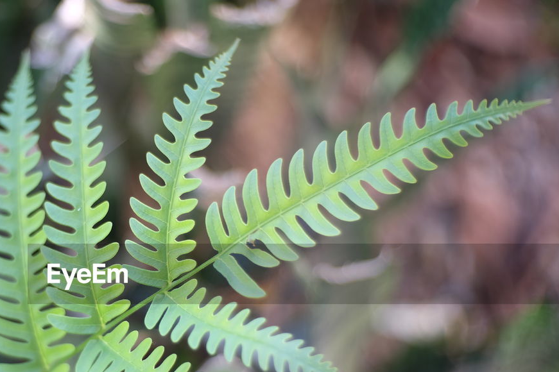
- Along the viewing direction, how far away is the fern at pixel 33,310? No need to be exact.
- ~34 centimeters
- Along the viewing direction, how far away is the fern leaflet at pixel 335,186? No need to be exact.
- ~30 centimeters
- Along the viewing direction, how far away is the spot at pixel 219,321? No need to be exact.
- ~31 centimeters
